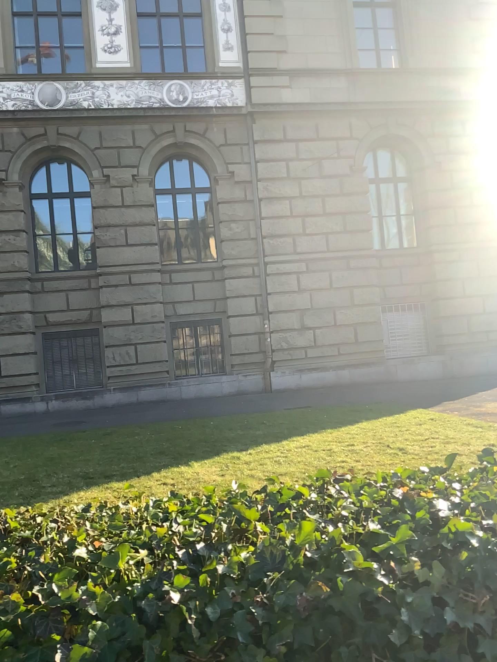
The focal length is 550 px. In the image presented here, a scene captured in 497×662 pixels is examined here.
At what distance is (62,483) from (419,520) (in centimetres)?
392

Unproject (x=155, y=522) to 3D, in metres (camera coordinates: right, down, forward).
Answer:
(-0.26, 0.57, 1.58)

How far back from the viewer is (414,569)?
1.32m

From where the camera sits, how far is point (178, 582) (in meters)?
1.26

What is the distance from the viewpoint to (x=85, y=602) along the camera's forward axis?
4.09 ft

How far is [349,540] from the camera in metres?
1.44

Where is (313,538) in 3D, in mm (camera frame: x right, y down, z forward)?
(171, 556, 1427)

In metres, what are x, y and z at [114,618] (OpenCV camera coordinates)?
(-0.28, 0.63, 1.17)

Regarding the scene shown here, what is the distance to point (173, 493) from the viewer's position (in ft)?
6.02

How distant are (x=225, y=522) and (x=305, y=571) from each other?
0.33 metres

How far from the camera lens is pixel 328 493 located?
177cm

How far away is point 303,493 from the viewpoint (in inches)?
70.4

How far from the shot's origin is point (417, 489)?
1.65 metres

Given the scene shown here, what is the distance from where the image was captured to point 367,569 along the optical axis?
1330mm
